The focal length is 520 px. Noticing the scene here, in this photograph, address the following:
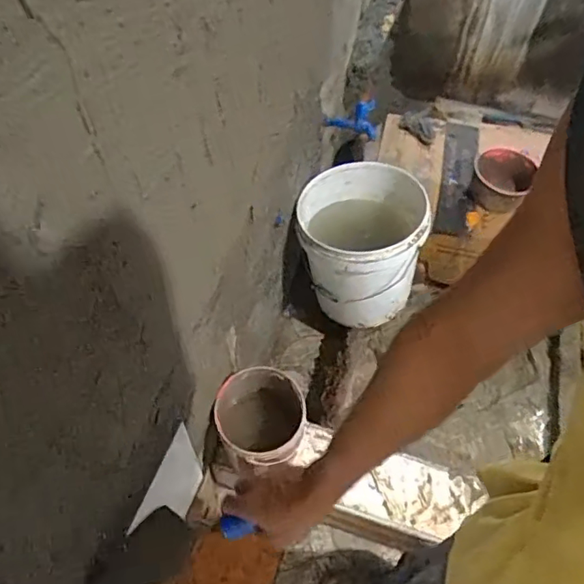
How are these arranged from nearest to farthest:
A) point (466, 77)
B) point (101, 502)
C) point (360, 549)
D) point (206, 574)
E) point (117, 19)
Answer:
point (117, 19), point (101, 502), point (206, 574), point (360, 549), point (466, 77)

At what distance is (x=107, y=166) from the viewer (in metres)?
0.437

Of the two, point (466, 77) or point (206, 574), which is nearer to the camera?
point (206, 574)

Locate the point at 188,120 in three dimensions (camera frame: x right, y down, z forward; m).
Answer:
(-0.110, -0.181, 0.551)

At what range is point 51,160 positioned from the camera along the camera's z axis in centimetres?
37.3

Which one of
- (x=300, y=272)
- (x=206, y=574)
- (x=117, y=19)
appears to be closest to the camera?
(x=117, y=19)

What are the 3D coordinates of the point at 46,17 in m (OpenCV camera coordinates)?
(-0.151, -0.169, 0.321)

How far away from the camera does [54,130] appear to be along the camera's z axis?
365 millimetres

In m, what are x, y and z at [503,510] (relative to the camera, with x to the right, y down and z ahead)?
(0.191, 0.198, 0.473)

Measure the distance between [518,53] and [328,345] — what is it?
128.5 centimetres

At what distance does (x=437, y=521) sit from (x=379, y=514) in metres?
0.117

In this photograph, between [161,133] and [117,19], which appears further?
[161,133]

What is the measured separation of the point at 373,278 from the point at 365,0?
734 mm

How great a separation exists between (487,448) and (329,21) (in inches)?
41.13

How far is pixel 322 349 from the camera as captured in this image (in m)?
1.423

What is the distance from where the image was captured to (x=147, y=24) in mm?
437

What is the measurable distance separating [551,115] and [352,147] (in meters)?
0.804

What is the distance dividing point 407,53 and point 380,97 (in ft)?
0.533

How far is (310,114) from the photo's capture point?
110.4 cm

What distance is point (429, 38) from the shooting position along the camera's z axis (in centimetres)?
178.7

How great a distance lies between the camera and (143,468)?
0.690 meters

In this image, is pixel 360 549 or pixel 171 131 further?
pixel 360 549

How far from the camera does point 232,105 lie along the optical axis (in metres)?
0.664
